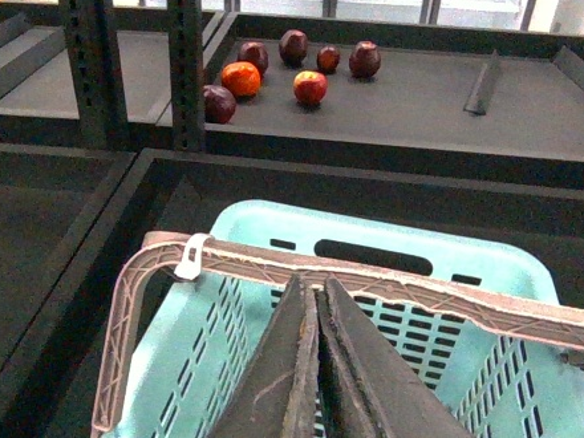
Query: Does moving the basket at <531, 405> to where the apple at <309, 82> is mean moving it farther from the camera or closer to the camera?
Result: farther
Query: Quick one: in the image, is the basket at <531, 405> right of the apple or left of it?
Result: right
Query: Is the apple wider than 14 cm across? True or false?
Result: false
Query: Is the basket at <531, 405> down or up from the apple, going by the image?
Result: down
